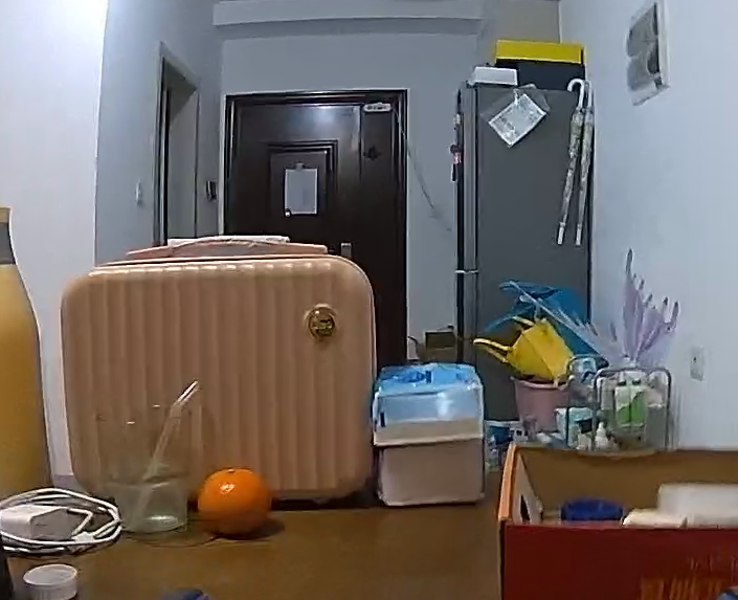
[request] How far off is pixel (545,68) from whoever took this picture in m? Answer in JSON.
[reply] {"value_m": 3.39}
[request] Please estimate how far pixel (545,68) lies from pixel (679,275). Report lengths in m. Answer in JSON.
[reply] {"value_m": 1.51}
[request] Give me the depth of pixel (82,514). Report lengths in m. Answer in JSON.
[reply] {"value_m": 0.68}
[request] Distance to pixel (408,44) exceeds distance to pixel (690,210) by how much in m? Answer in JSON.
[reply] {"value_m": 2.84}
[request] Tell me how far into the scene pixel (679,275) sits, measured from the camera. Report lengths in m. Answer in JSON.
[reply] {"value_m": 2.25}
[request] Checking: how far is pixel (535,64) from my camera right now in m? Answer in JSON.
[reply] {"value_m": 3.40}
